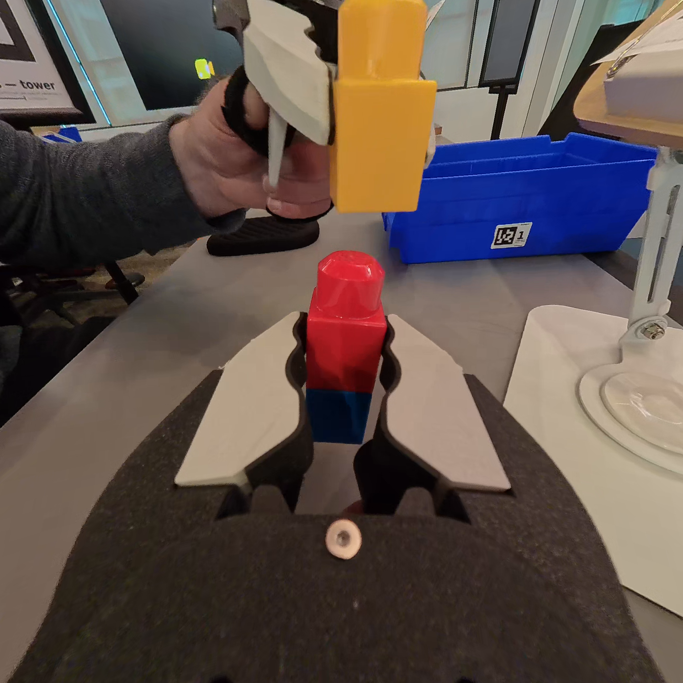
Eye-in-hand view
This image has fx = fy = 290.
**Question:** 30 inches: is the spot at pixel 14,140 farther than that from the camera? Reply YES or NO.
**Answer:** NO.

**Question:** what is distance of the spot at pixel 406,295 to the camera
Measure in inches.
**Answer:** 12.9 inches or so.

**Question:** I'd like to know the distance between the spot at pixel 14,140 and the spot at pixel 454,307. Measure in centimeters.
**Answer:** Close to 44.8 centimeters.

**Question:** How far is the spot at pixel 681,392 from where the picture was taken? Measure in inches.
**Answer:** Roughly 7.5 inches.

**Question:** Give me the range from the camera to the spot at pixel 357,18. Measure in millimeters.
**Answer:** 82 millimeters from the camera.

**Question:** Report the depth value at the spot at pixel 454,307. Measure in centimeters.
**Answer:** I'd estimate 30.2 centimeters.

